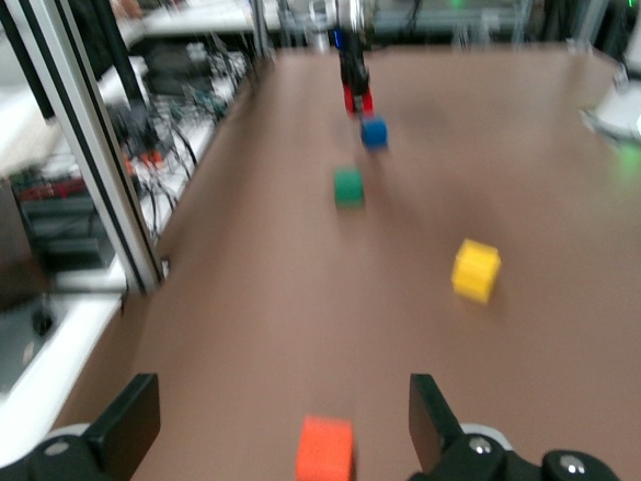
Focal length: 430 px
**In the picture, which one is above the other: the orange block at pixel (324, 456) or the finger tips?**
the finger tips

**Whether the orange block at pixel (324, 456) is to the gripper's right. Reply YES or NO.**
YES

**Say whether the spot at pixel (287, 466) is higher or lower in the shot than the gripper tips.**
lower

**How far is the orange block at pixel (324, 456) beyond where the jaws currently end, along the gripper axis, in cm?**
about 21.8 centimetres

